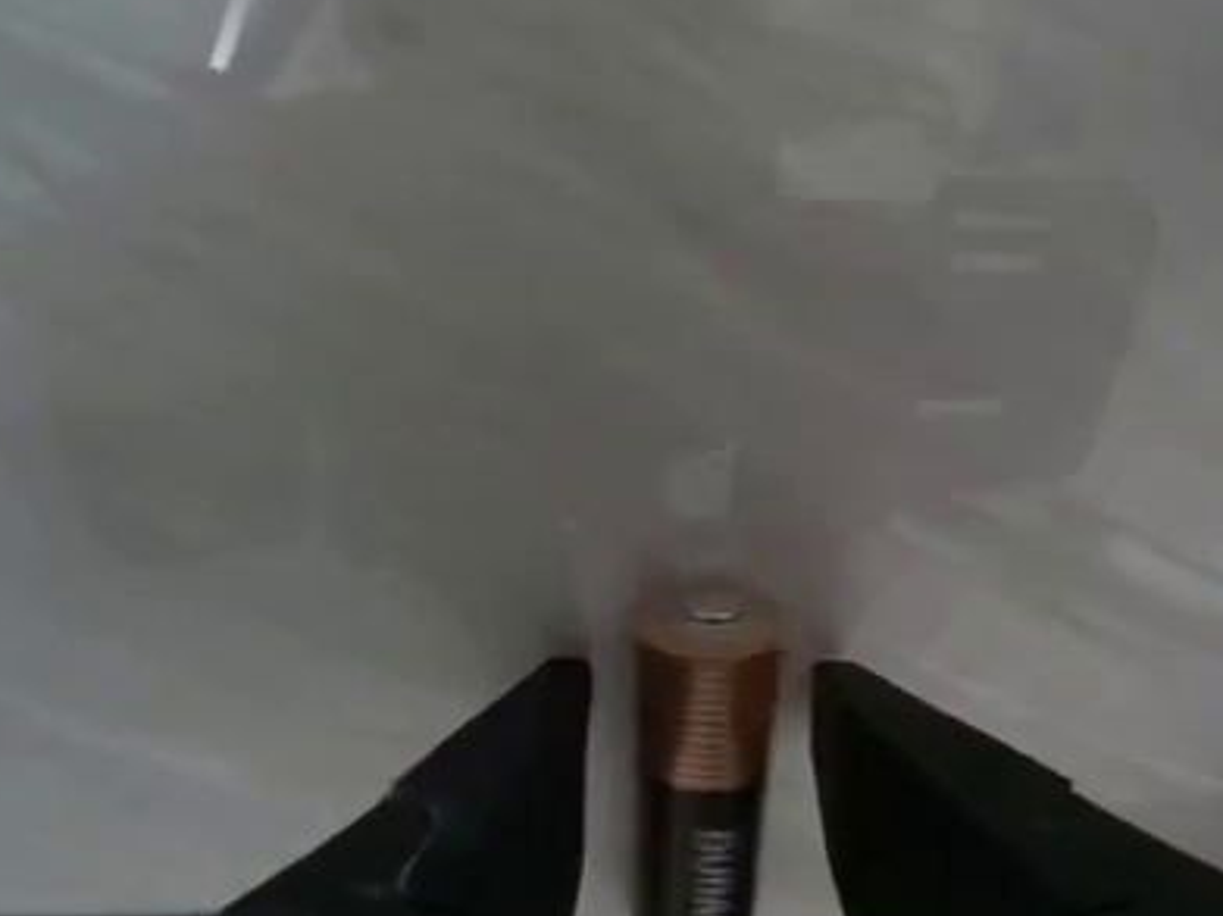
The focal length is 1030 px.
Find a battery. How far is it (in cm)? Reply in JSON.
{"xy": [702, 836], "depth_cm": 10.0}
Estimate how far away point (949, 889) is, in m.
0.076
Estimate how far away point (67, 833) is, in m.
0.112
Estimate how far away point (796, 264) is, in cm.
8.7
